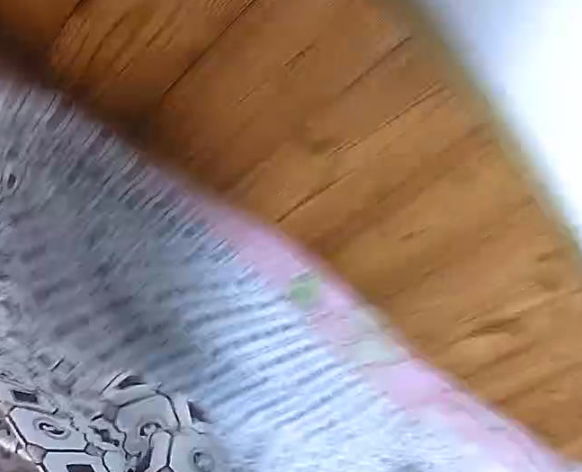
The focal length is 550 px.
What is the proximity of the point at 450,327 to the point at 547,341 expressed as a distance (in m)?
0.14

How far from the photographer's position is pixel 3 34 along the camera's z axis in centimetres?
33.9

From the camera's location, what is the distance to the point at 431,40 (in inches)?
14.74

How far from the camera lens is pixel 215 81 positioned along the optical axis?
382 mm

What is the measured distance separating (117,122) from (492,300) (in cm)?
39.9

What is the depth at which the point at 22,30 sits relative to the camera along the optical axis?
0.34 meters

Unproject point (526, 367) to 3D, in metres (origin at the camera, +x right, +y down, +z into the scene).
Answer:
(0.299, 0.144, 0.629)

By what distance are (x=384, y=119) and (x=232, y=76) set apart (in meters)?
0.12

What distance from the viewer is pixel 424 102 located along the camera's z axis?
40.3 centimetres

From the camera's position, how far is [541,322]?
0.57 meters

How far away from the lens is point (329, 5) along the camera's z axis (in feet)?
1.15

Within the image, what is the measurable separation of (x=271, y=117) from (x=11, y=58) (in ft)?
0.63

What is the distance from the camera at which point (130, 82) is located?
37.9 centimetres

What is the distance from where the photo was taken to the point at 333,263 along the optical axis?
509 mm

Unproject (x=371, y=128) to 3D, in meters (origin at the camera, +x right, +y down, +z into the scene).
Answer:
(0.064, -0.082, 0.415)

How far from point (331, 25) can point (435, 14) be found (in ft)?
0.26

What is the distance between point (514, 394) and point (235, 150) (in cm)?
49.4

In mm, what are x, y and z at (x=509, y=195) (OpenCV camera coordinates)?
(195, -41, 463)
